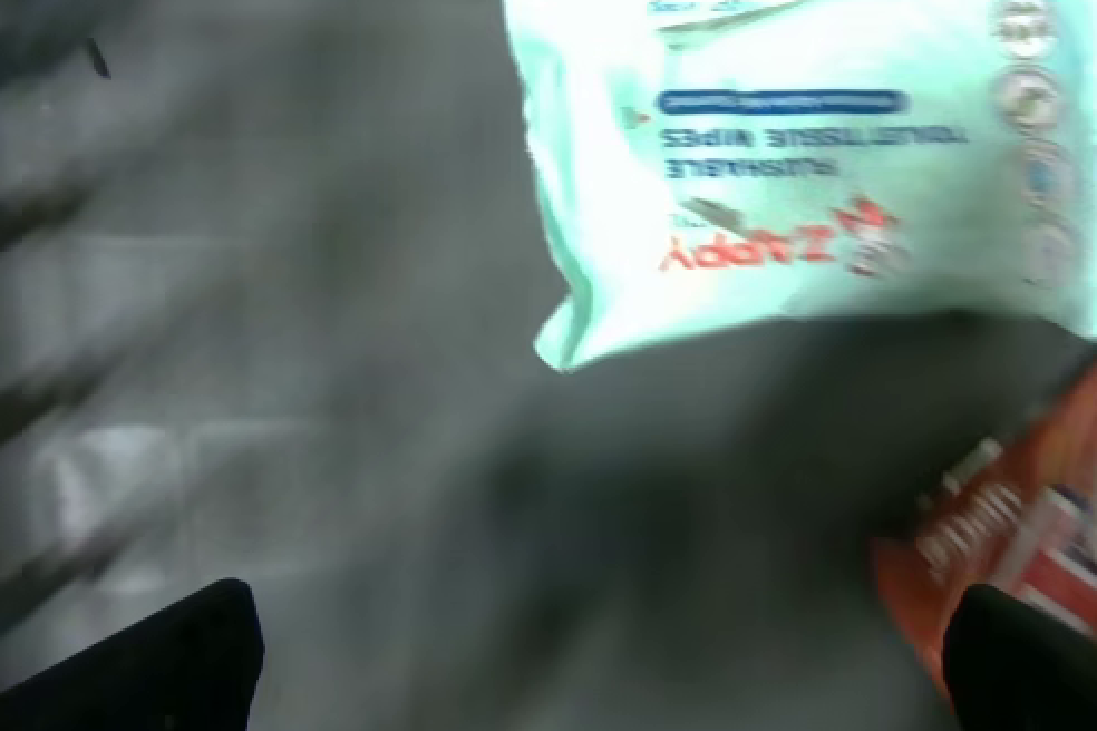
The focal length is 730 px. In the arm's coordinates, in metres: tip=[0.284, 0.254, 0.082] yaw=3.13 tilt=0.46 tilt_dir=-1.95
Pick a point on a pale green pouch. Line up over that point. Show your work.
Pale green pouch: at (832, 134)
Where the gripper would land: (542, 513)
Error right in the picture ≈ 0.053 m
Error up in the picture ≈ 0.079 m
Picture right, in the arm's axes = (cos(yaw), sin(yaw)) = (cos(3.13), sin(3.13)) = (-1.000, 0.012)
Picture up, in the arm's axes = (-sin(yaw), cos(yaw)) = (-0.012, -1.000)
Move = error right × picture right + error up × picture up = 0.053 × (-1.000, 0.012) + 0.079 × (-0.012, -1.000) = (-0.054, -0.078) m
New position = tip + move = (0.284, 0.254) + (-0.054, -0.078) = (0.230, 0.176) m
Distance to move = √((-0.054)² + (-0.078)²) = 0.095 m
Lined up already (within 0.02 m)? 0.095 ≥ 0.02, so no
